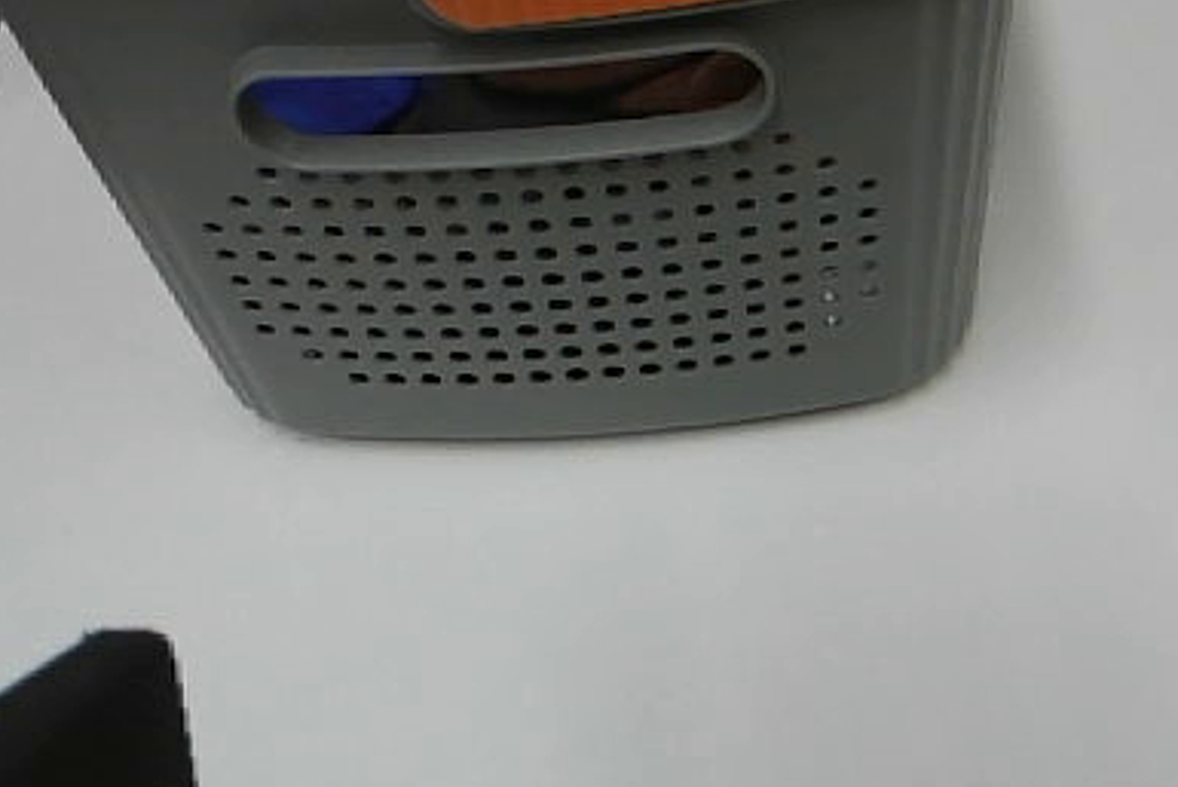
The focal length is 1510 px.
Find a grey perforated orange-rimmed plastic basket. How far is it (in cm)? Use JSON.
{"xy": [748, 258], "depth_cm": 39.3}
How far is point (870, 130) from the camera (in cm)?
36.1
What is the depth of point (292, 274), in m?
0.391
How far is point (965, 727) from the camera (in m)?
0.385
